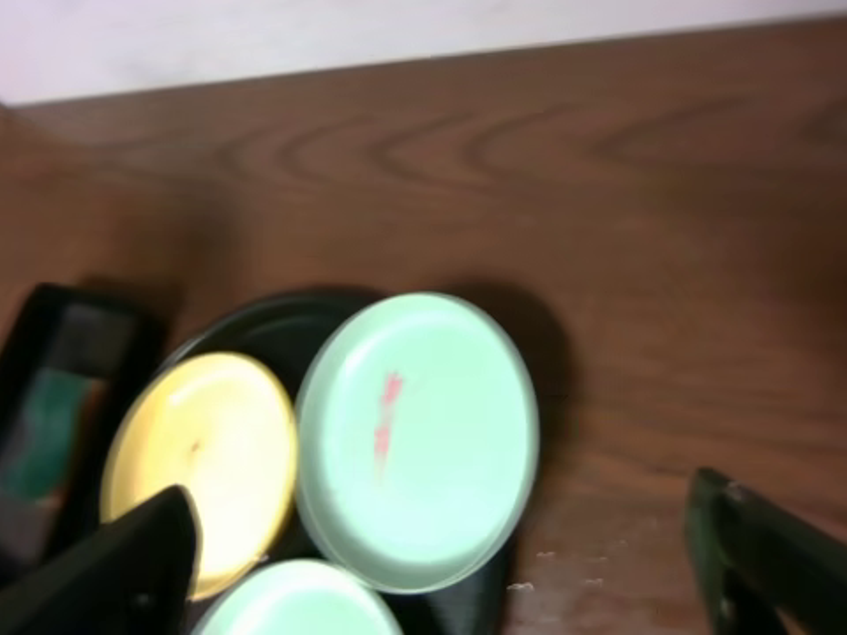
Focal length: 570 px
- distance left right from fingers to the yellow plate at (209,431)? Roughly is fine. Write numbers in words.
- left by one hundred eighty-one millimetres
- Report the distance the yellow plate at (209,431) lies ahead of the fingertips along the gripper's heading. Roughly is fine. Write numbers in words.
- three hundred sixteen millimetres
